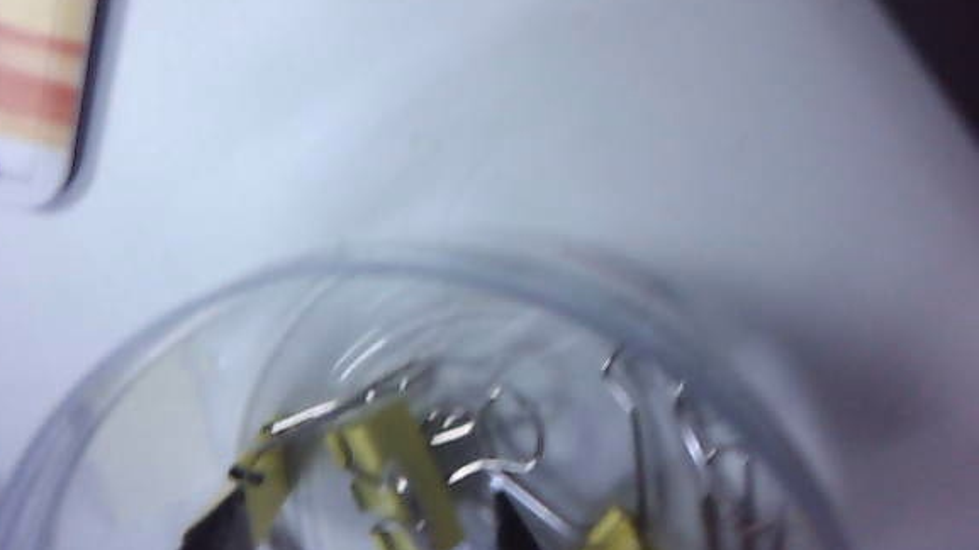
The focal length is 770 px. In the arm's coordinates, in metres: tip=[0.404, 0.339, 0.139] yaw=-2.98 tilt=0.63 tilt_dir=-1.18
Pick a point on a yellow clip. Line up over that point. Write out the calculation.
Yellow clip: at (380, 448)
Where the gripper would land: (441, 424)
Offset right in the picture ≈ -0.008 m
Offset up in the picture ≈ -0.002 m
Picture right, in the arm's axes = (cos(yaw), sin(yaw)) = (cos(-2.98), sin(-2.98)) = (-0.987, -0.161)
Picture up, in the arm's axes = (-sin(yaw), cos(yaw)) = (0.161, -0.987)
Move = offset right × picture right + offset up × picture up = -0.008 × (-0.987, -0.161) + (-0.002) × (0.161, -0.987) = (0.008, 0.003) m
Goal = tip + move = (0.404, 0.339) + (0.008, 0.003) = (0.412, 0.342) m
Length of the move = √(0.008² + 0.003²) = 0.009 m
Lined up before moving (within 0.02 m)? 0.009 < 0.02, so yes
